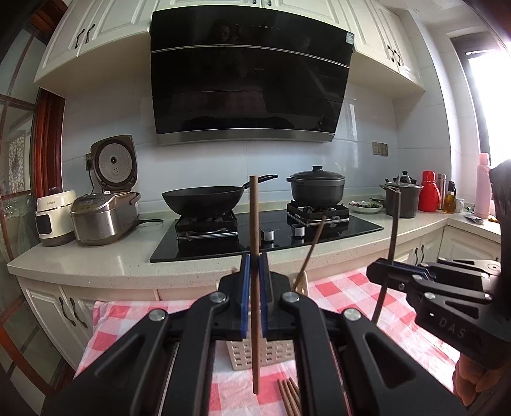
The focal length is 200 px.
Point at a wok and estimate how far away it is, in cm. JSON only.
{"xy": [204, 201], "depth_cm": 59.9}
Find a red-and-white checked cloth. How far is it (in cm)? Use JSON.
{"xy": [350, 289], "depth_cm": 46.2}
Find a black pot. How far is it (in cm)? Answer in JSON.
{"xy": [320, 188], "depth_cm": 70.3}
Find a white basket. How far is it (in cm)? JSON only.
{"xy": [275, 351], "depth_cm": 25.7}
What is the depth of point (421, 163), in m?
1.018
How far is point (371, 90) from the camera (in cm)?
108.0
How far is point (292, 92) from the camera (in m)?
0.771
